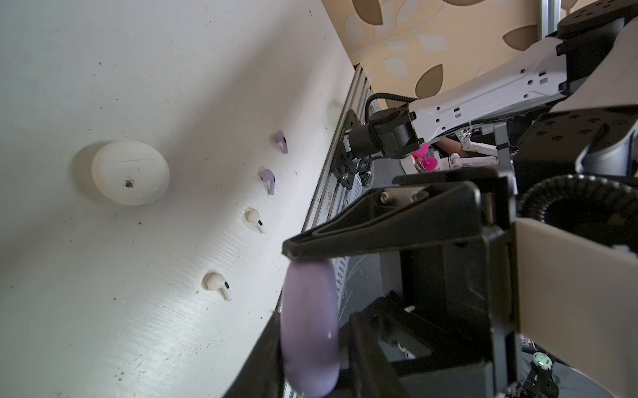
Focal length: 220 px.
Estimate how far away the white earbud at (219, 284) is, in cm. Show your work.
True span: about 2.3 cm
Opposite edges: (209, 278), (230, 291)
Apparent span = sqrt((230 - 209)^2 + (291 - 278)^2) = 25 px
Depth = focal length * true span / apparent span = 220 * 2.3 / 25 = 20.2 cm
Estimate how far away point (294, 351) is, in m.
0.073
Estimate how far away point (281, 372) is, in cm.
7.8
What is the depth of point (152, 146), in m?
0.201
